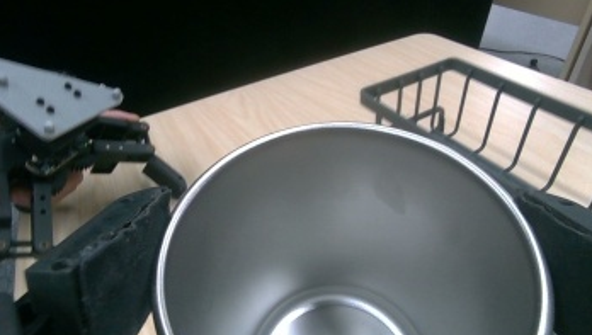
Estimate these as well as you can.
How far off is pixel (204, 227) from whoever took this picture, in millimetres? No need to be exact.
85

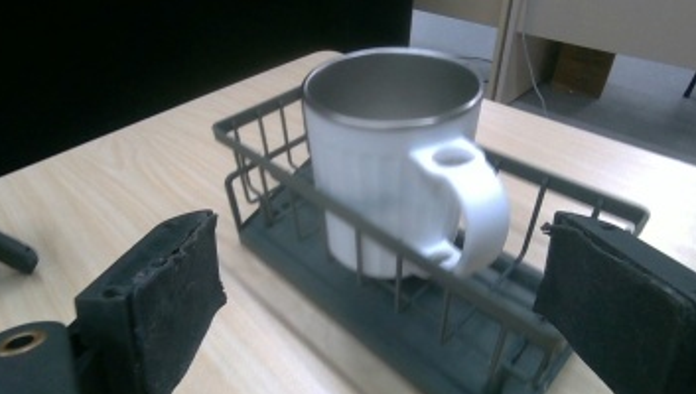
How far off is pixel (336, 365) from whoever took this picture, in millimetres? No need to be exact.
254

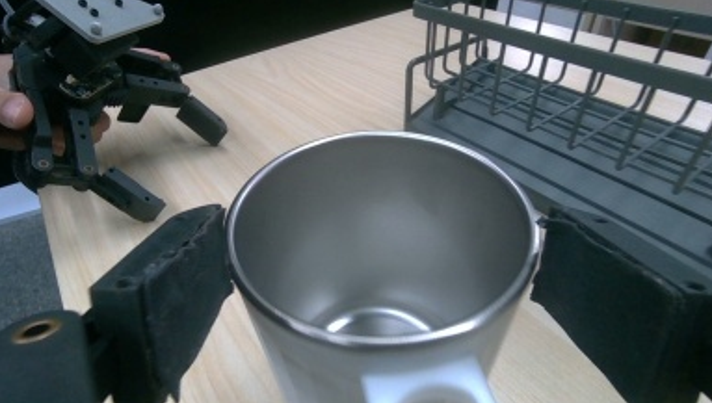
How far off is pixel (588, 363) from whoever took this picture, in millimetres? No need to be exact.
185

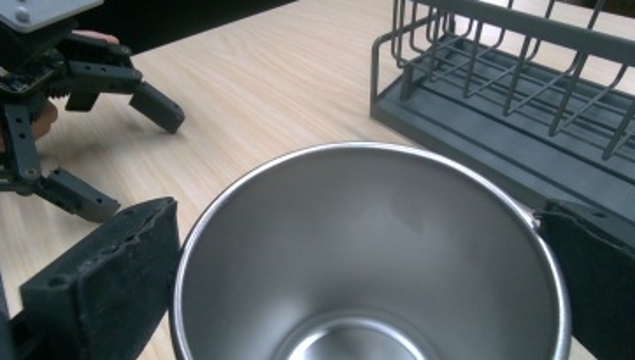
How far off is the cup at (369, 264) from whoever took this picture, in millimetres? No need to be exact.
112

